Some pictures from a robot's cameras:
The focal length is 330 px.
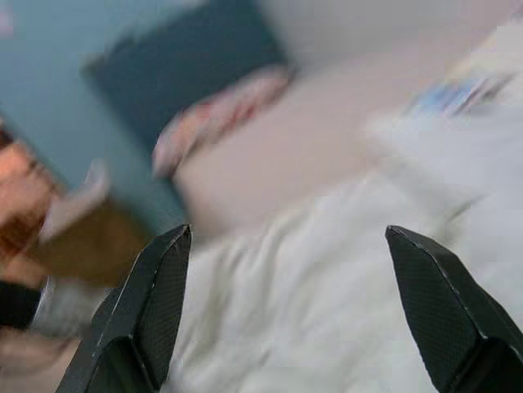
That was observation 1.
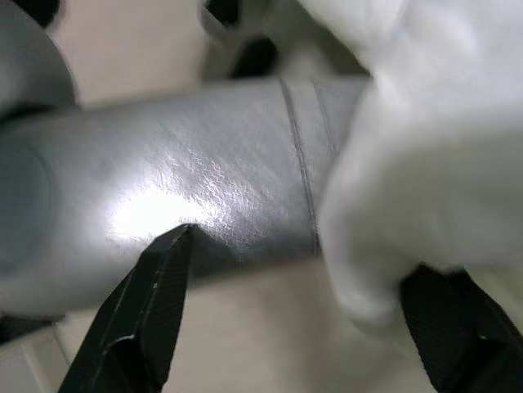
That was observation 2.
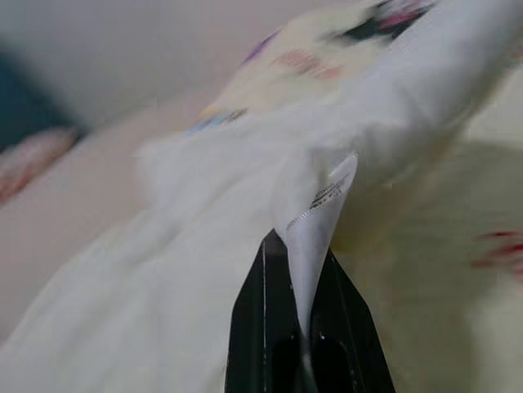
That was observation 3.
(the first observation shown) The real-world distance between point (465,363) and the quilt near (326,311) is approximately 22 centimeters.
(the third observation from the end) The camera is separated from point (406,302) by 10 centimeters.
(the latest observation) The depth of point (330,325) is 7 centimeters.
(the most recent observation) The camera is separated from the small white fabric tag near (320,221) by 8 centimeters.
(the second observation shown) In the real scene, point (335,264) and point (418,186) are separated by 3 centimeters, point to point.
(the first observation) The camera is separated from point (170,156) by 104 centimeters.
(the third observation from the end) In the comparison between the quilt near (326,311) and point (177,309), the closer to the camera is point (177,309).
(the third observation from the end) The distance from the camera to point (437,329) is 8 centimeters.
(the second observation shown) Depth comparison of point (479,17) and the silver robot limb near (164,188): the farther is the silver robot limb near (164,188).
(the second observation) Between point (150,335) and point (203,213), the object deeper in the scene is point (203,213).
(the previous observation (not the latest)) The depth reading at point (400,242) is 8 centimeters.
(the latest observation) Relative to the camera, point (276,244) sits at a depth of 8 centimeters.
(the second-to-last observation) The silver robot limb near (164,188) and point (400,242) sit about 8 centimeters from each other.
